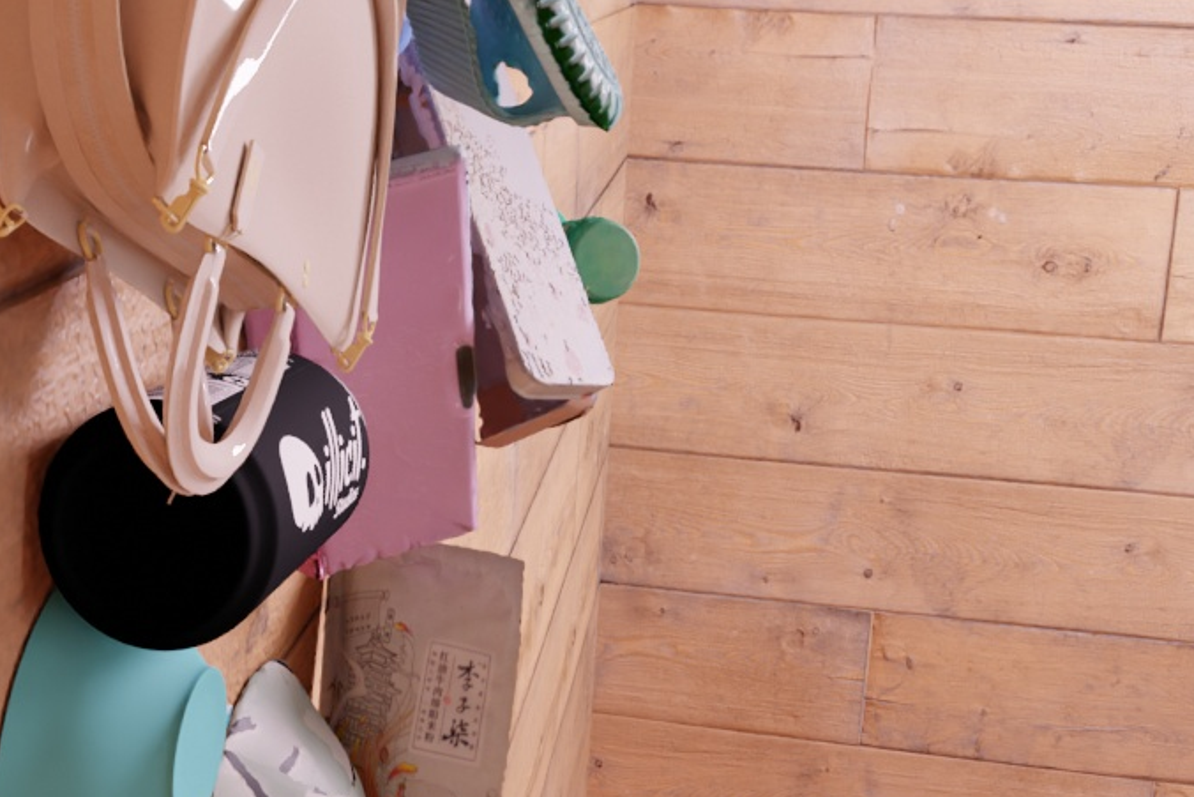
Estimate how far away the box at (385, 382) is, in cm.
74.3
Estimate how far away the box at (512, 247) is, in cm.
81.8
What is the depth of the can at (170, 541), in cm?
56.9
